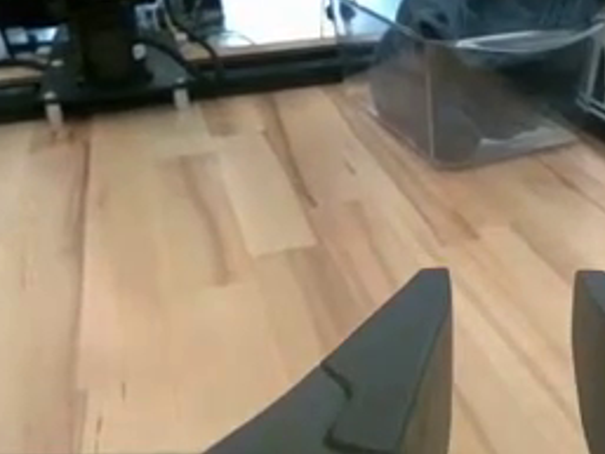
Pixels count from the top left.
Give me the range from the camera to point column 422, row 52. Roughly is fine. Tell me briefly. Point column 422, row 52 appears at a camera distance of 52 centimeters.
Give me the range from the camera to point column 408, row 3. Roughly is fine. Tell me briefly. Point column 408, row 3 appears at a camera distance of 55 centimeters.
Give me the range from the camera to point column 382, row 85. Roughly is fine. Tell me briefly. Point column 382, row 85 appears at a camera distance of 62 centimeters.
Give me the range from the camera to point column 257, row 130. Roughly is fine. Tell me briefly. Point column 257, row 130 appears at a camera distance of 66 centimeters.
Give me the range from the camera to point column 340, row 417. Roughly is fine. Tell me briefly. Point column 340, row 417 appears at a camera distance of 7 centimeters.
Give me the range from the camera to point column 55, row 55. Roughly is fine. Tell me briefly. Point column 55, row 55 appears at a camera distance of 80 centimeters.
